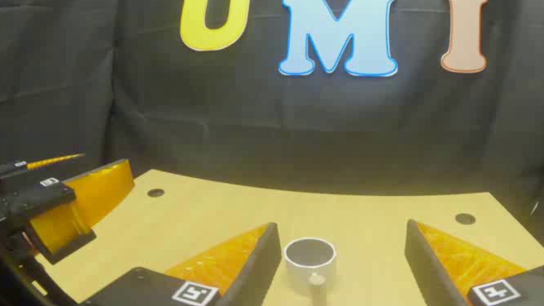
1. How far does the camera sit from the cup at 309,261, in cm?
41 cm
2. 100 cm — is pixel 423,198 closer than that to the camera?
Yes
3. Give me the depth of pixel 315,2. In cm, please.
68 cm
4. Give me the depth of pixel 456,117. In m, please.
0.62 m
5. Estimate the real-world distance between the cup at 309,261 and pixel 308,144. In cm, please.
46 cm
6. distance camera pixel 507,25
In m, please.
0.45 m
